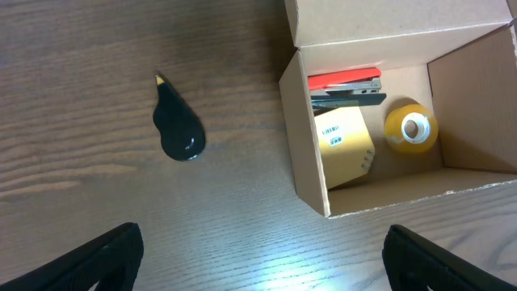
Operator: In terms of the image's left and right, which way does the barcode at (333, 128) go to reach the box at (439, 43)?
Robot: right
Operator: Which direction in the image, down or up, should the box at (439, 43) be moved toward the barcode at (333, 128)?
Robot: down
